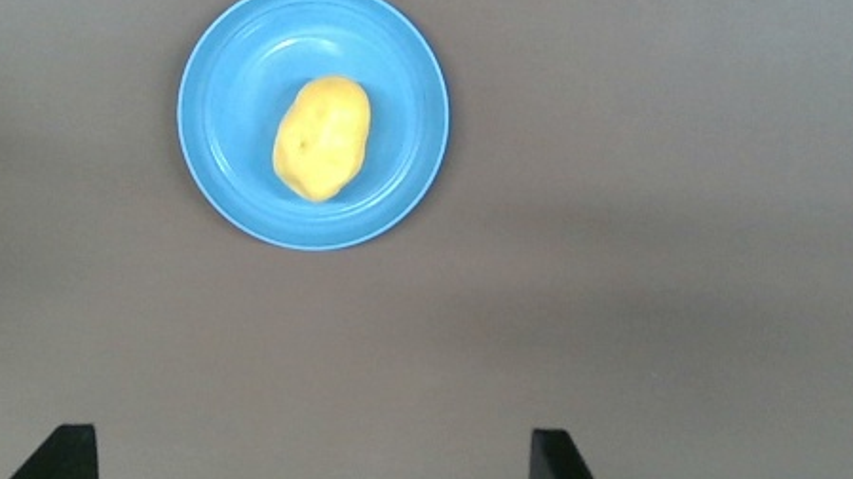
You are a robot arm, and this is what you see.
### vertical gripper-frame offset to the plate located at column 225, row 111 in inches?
Target offset 2.5 inches up.

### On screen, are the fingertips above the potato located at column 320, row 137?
No.

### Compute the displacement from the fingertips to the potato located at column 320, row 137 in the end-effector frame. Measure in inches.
Move 0.8 inches left, 1.8 inches up and 14.1 inches forward.

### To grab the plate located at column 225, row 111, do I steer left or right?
Left, I think.

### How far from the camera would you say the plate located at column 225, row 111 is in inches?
It's roughly 21.7 inches from the lens.

